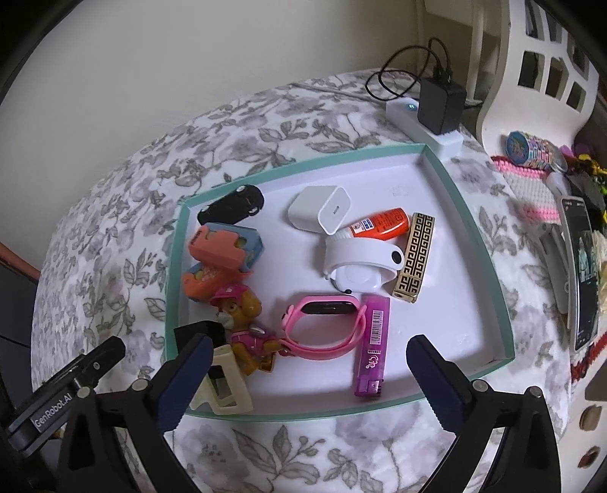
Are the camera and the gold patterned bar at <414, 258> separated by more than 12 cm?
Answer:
yes
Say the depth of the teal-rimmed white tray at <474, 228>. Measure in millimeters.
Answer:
166 mm
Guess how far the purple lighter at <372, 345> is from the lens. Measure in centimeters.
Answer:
16.4 cm
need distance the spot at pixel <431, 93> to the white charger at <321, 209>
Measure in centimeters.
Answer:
18.8 cm
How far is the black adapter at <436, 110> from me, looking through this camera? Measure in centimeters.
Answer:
18.5 cm
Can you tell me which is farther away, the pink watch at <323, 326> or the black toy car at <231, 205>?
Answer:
the black toy car
